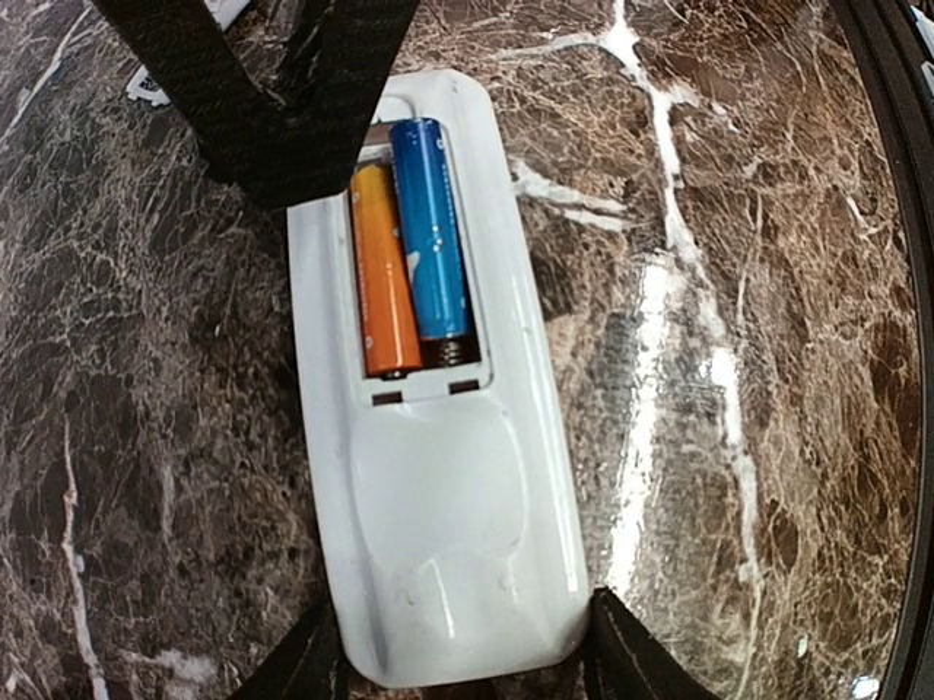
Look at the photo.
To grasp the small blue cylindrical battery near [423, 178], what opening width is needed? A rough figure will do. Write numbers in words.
one centimetre
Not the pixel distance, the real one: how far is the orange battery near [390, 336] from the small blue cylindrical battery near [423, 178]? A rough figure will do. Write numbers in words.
three centimetres
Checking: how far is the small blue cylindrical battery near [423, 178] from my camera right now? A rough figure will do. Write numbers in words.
nine centimetres
